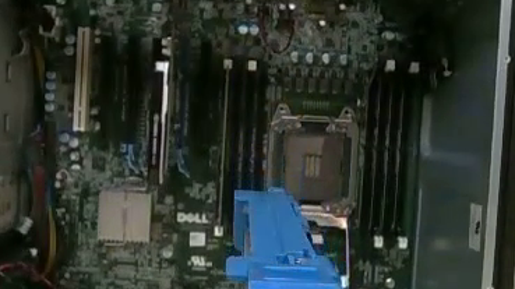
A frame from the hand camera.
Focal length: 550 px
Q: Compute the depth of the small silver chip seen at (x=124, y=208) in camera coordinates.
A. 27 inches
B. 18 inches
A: B.
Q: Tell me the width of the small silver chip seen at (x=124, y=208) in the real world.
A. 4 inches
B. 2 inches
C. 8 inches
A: B.
